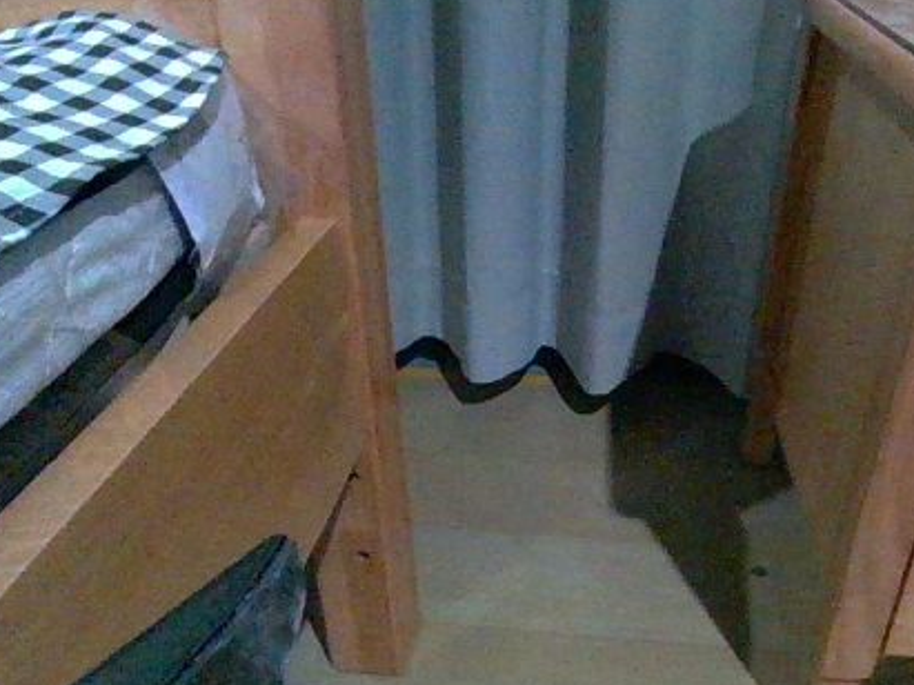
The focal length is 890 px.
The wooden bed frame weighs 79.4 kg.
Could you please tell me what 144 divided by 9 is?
16
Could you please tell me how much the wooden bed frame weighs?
79.4 kg
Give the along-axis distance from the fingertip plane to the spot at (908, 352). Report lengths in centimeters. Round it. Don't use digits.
thirty-three centimetres
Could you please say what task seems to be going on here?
No clear task is visible; the camera just seems to be viewing the area beside a bed.
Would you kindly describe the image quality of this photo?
The photo is grainy and somewhat soft, with dim, uneven lighting.
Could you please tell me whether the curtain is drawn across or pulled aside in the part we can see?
Drawn across
